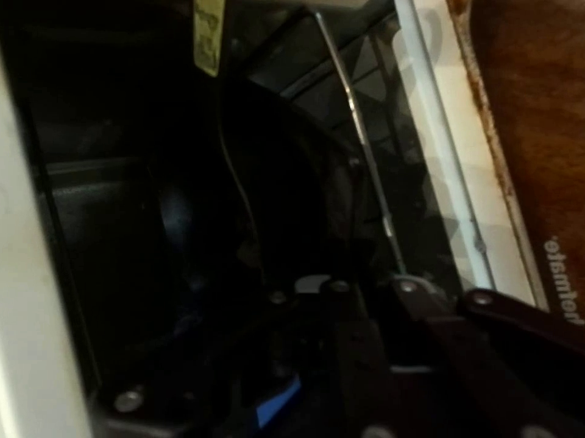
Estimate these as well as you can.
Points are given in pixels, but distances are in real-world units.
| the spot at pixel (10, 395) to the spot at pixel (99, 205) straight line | 24.6 centimetres |
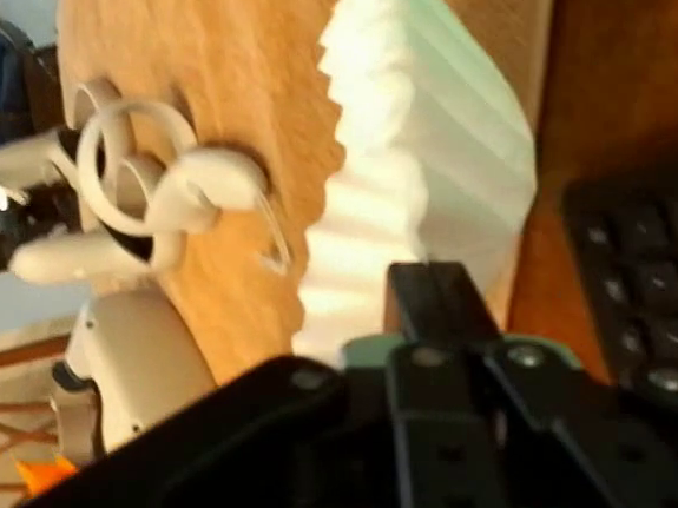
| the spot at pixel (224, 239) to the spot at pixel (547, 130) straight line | 30.6 centimetres |
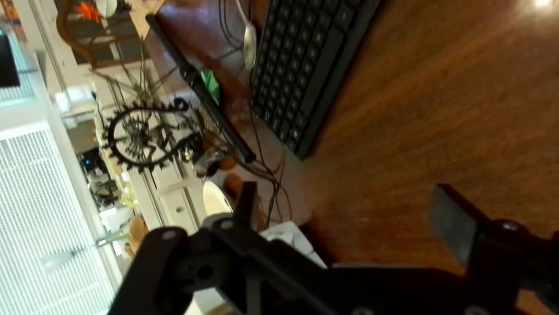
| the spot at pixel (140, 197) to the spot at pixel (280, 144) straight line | 144.0 centimetres |
